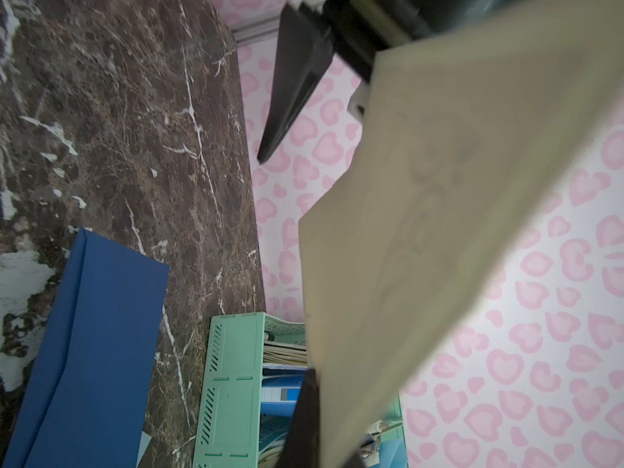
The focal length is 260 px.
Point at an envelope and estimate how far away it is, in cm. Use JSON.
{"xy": [79, 423], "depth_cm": 22.0}
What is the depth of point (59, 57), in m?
0.243
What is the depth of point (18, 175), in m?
0.204
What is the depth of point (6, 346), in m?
0.187
